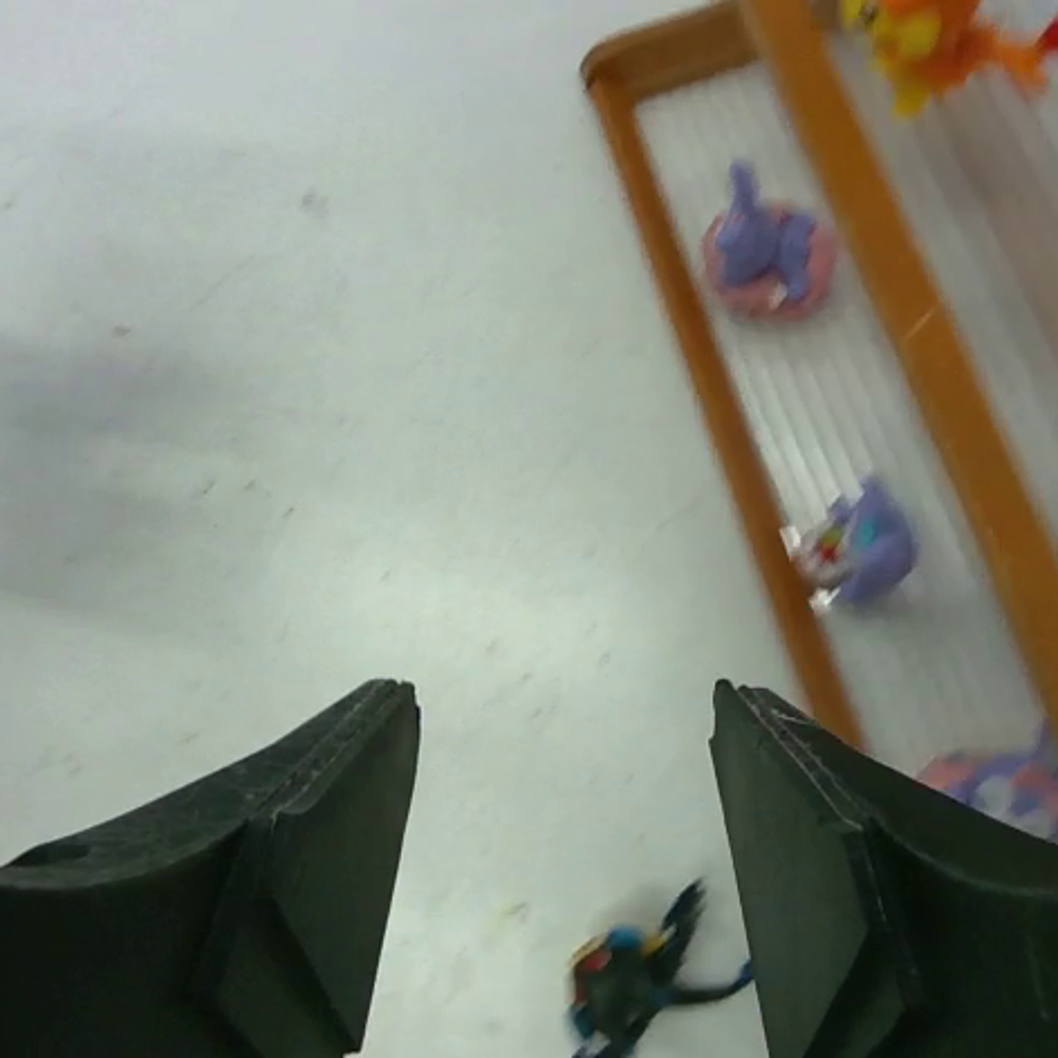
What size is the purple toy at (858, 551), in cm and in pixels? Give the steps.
Real size ≈ 4.3 cm
Endpoints: (830, 511), (887, 592)
Size in the image = √((887 − 830)² + (592 − 511)²) = 99 px
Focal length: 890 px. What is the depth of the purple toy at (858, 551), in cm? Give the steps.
Distance = focal length × real size / size in the image = 890 × 4.3 / 99 = 38.7 cm
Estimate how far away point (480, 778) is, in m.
0.410
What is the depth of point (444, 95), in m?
0.510
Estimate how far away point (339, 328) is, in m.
0.481
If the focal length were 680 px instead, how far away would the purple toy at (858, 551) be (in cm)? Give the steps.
Distance = focal length × real size / size in the image = 680 × 4.3 / 99 = 29.5 cm
